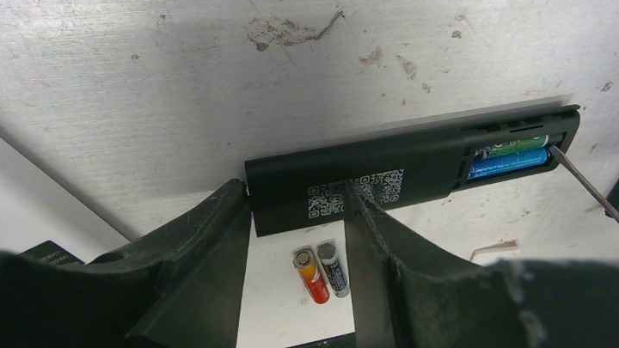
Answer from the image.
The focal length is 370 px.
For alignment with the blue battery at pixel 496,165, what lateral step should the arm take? Just about 9.2 cm right.
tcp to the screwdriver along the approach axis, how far 2.7 cm forward.
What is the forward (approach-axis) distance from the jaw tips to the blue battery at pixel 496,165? 2.1 cm.
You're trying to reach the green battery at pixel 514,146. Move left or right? Hmm, right.
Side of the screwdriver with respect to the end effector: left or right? Easy: right.
